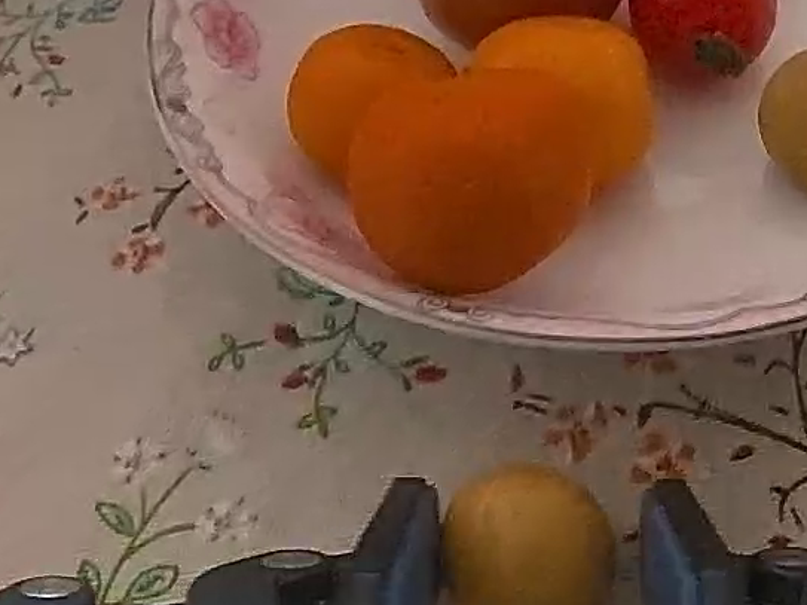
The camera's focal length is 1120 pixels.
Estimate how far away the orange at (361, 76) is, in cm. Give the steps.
Actual span ≈ 2.8 cm
Edges: (295, 141), (408, 33)
Span in the image = √((408 - 295)² + (141 - 33)²) = 156 px
Depth = focal length · actual span / span in the image = 1120 · 2.8 / 156 = 20.1 cm
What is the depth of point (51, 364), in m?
0.20
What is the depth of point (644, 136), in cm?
19.4
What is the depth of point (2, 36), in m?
0.25
